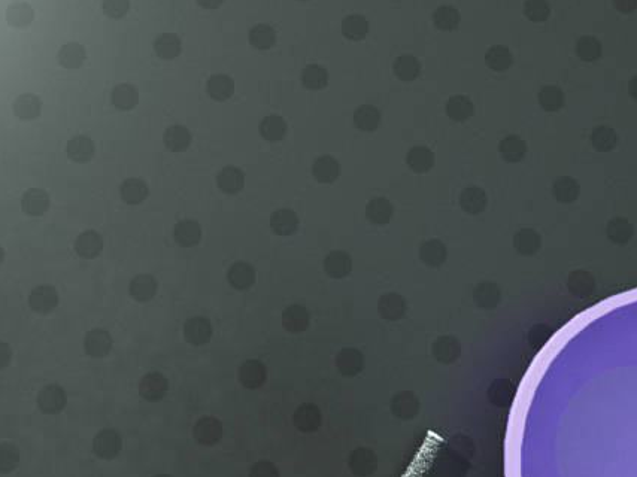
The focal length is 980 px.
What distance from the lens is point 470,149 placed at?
0.292m

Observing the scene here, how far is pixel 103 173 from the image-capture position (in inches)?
11.19

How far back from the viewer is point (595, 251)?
0.953 feet

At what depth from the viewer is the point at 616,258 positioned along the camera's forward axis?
0.953 ft

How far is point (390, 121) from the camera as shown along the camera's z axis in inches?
11.46

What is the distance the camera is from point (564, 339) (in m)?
0.249

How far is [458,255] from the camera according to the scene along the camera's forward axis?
288 millimetres
